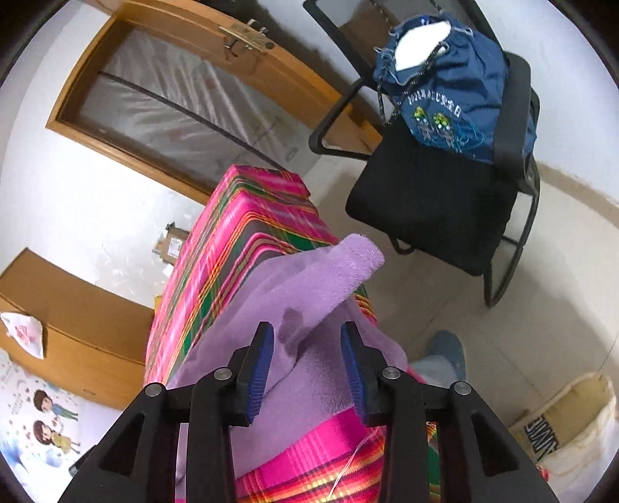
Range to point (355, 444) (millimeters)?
86 mm.
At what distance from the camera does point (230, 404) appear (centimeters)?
6.4 cm.
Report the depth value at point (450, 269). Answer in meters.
0.721 m.
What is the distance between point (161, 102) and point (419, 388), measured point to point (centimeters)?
185.2 cm.
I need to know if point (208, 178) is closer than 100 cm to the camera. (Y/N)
N.
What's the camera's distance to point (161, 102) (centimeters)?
109.5 cm.
